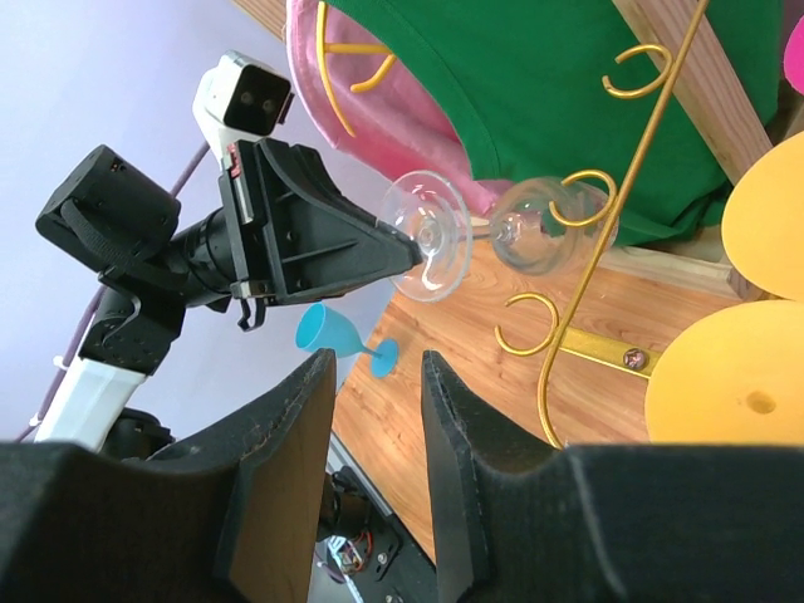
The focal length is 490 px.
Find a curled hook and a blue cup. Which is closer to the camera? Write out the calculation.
Curled hook: pixel (643, 49), depth ~ 36.7 cm
Blue cup: pixel (324, 327), depth ~ 78.3 cm
Depths: 36.7 < 78.3
Answer: curled hook
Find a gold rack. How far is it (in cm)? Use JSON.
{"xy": [623, 361], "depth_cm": 54.5}
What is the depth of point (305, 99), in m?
0.443
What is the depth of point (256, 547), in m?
0.068
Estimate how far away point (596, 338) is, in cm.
58.5
